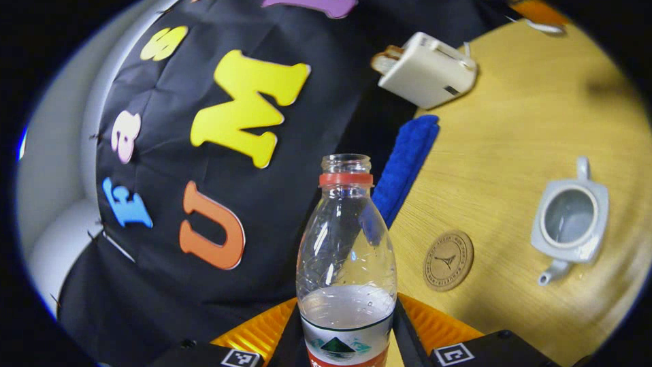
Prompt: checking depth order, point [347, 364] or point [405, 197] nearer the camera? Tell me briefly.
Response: Point [347, 364] is the nearer one.

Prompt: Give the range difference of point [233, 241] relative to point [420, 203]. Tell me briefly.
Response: It's 24 centimetres deeper.

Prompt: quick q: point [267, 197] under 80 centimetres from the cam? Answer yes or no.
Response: Yes

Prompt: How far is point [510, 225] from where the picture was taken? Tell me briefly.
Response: Estimated at 17 centimetres.

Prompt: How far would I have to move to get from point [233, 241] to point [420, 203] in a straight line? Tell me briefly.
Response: ~56 centimetres

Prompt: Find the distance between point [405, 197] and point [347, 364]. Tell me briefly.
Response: approx 43 centimetres

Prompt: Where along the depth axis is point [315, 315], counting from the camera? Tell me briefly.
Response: That's 8 centimetres.

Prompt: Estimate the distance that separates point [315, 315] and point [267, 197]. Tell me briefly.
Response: Somewhere around 53 centimetres.

